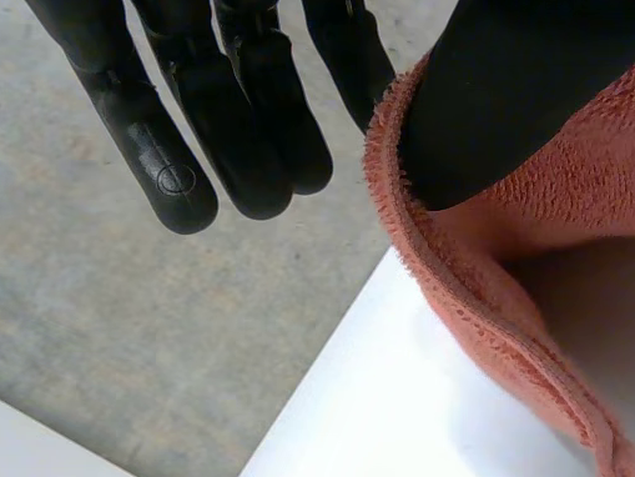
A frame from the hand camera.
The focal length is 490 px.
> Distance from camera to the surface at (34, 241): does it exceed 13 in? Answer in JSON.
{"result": true}
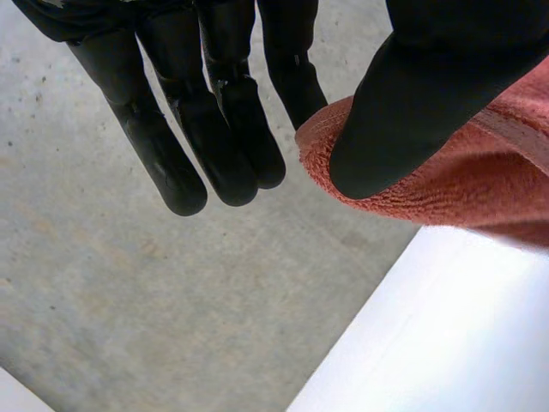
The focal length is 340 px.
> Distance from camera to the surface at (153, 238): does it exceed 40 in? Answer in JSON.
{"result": false}
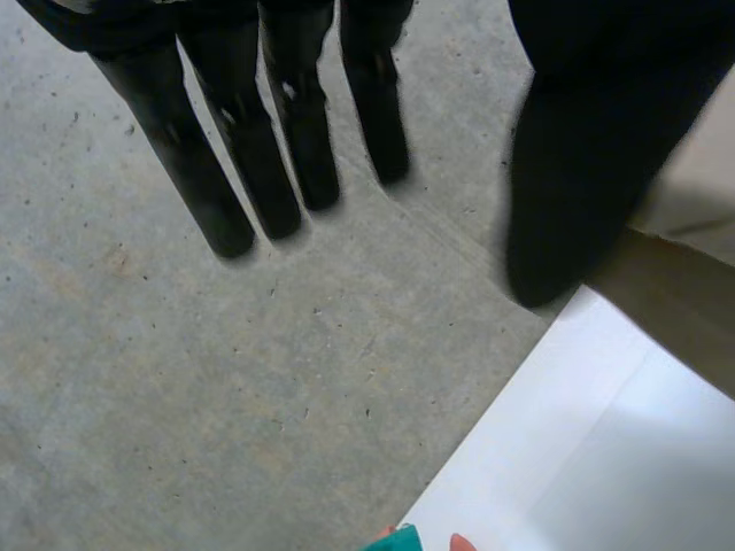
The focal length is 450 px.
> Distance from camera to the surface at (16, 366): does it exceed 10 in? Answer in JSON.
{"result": true}
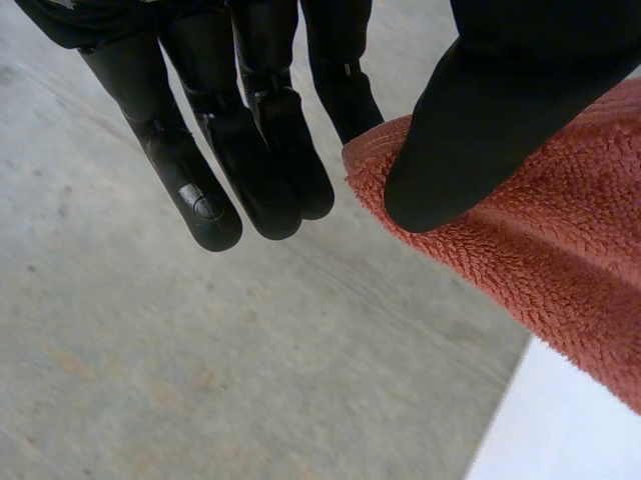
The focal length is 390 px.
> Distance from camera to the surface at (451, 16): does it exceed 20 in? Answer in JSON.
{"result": true}
